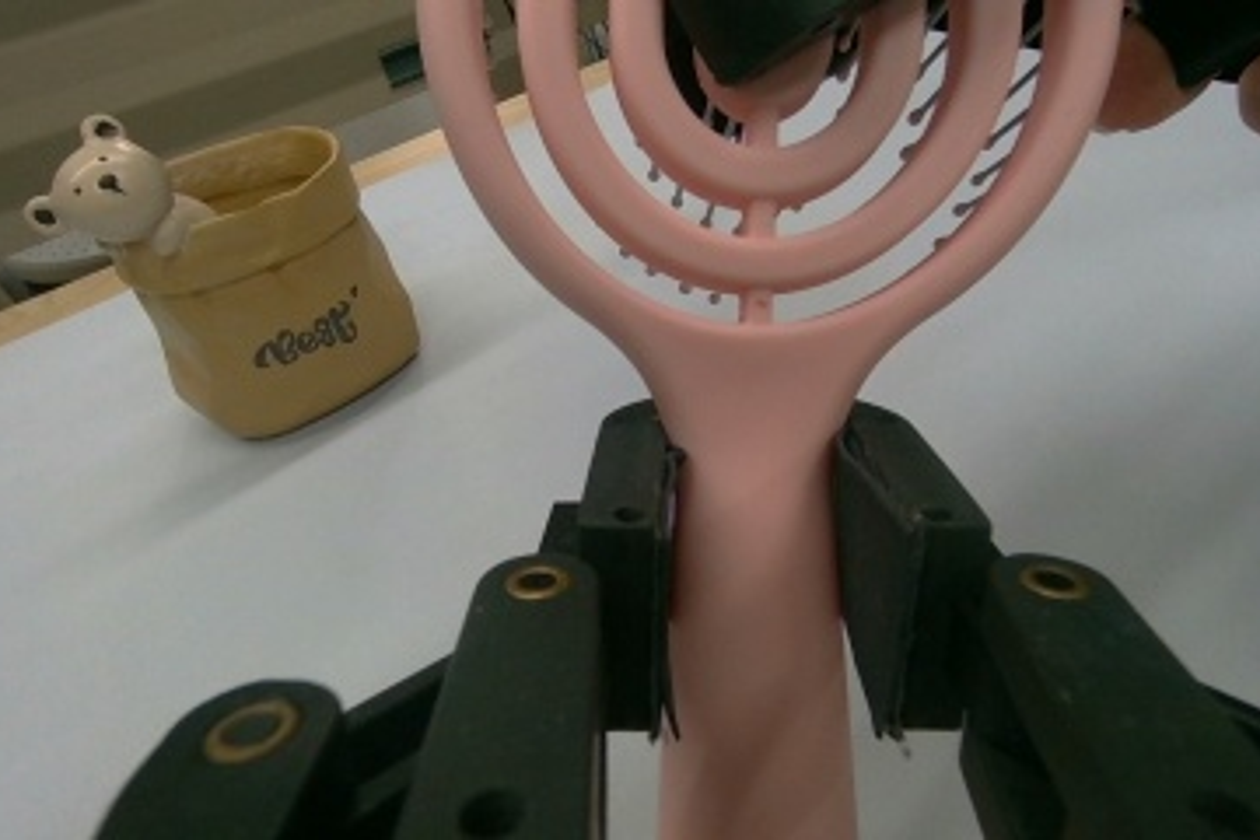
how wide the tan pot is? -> About 72 millimetres
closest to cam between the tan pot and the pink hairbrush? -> The pink hairbrush
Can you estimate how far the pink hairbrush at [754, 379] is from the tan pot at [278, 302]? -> About 206 millimetres
